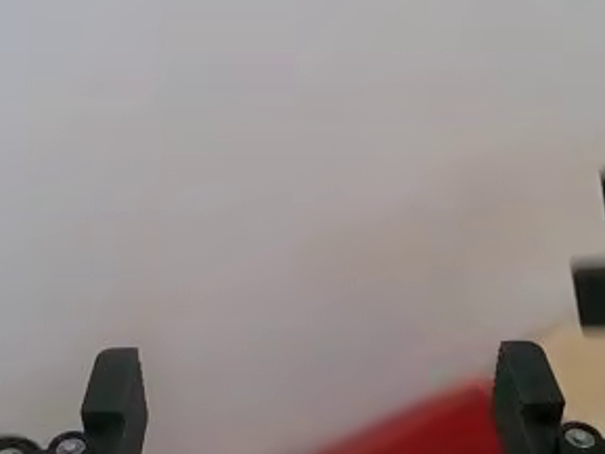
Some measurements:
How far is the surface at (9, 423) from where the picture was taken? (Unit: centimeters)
34.5 cm
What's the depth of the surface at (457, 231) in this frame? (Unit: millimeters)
430 mm
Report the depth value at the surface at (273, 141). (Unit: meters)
0.374 m
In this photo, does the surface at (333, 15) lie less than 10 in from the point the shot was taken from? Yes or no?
no
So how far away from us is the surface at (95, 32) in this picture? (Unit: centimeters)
33.1 cm
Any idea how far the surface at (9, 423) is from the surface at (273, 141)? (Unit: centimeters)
16.8 cm
